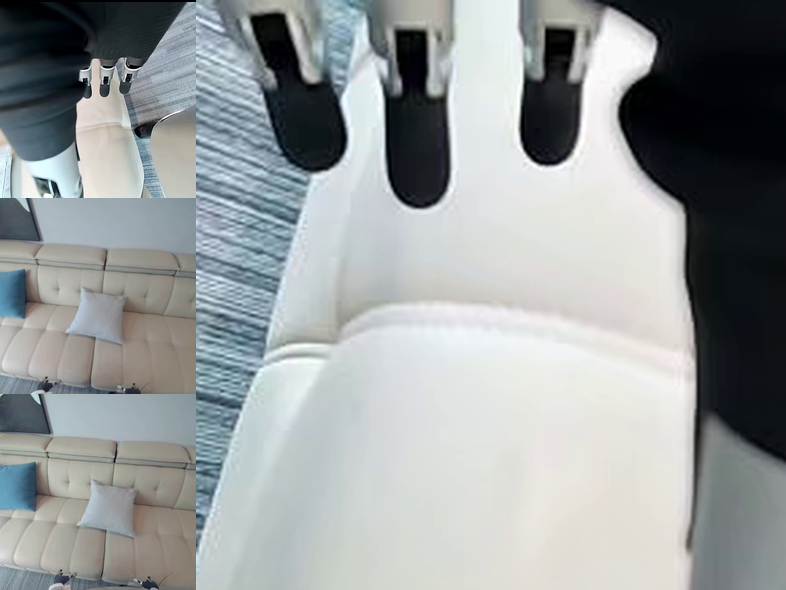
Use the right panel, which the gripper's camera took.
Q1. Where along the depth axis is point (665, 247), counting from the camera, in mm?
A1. 285mm

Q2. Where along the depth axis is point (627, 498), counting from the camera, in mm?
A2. 261mm

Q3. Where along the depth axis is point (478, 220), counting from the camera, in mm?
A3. 302mm

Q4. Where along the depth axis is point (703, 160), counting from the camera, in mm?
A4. 63mm

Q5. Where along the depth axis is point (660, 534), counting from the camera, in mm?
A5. 261mm

